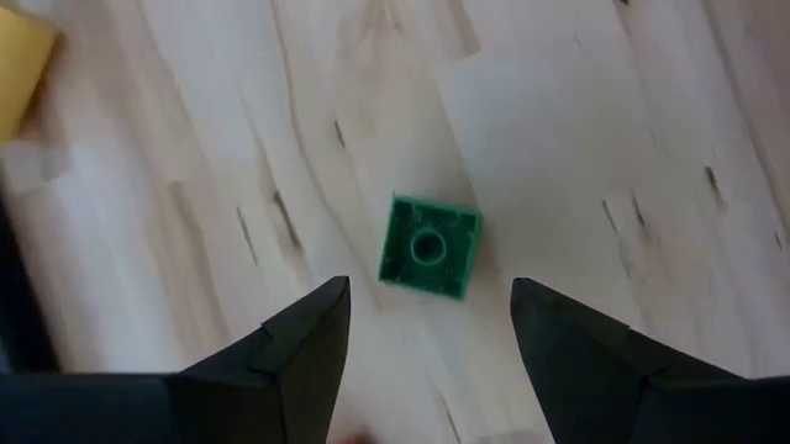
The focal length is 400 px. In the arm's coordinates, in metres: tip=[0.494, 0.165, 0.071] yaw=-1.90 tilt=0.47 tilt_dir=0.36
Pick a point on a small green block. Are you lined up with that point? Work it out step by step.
Small green block: at (430, 247)
Going straight down, the gripper lands at: (457, 280)
Gap right in the image ~ -0.010 m
Gap up in the image ~ 0.011 m
Image right, in the arm's axes = (cos(yaw), sin(yaw)) = (cos(-1.90), sin(-1.90)) = (-0.323, -0.946)
Image up, in the arm's axes = (-sin(yaw), cos(yaw)) = (0.946, -0.323)
Move = gap right * image right + gap up * image up = -0.010 * (-0.323, -0.946) + 0.011 * (0.946, -0.323) = (0.014, 0.006) m
New position = tip + move = (0.494, 0.165) + (0.014, 0.006) = (0.508, 0.171) m
Length of the move = sqrt(0.014**2 + 0.006**2) = 0.015 m
Lined up (within 0.02 m)? 0.015 < 0.02, so yes
